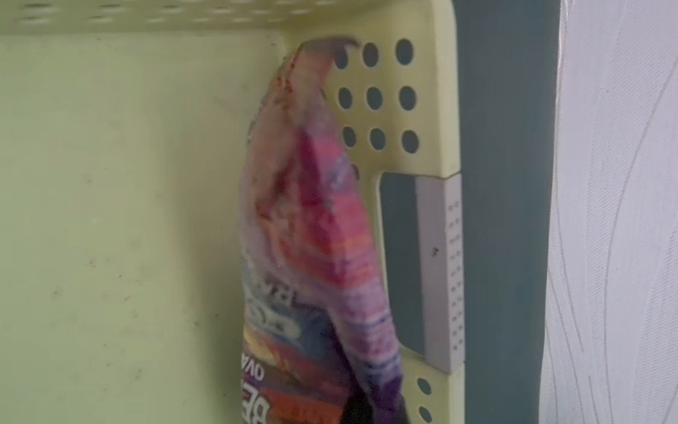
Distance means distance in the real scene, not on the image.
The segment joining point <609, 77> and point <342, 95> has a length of 33.4 cm.
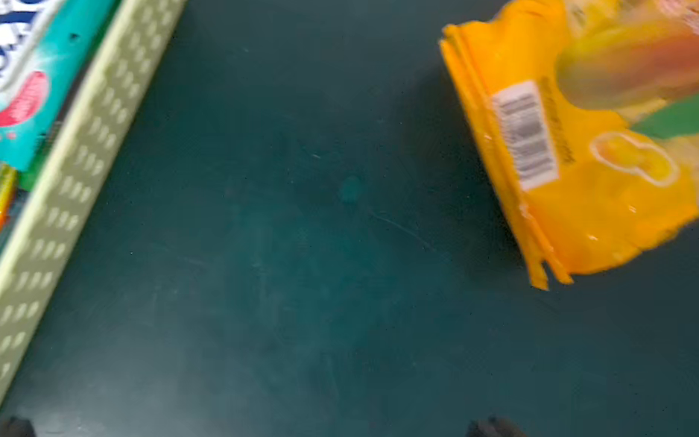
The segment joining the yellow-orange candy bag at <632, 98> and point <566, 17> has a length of 5.1 cm.
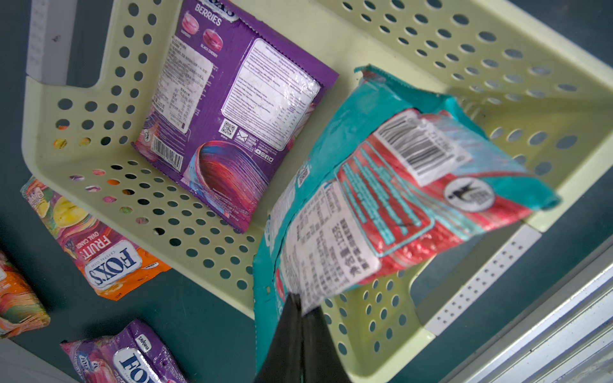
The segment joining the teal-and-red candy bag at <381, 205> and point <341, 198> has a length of 1.6 cm.
